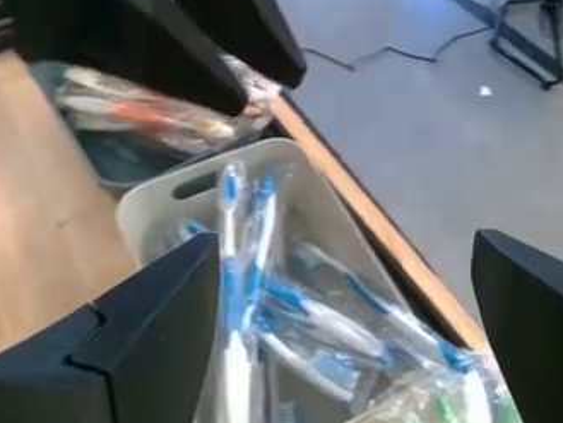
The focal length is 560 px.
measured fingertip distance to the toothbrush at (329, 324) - 242 millimetres
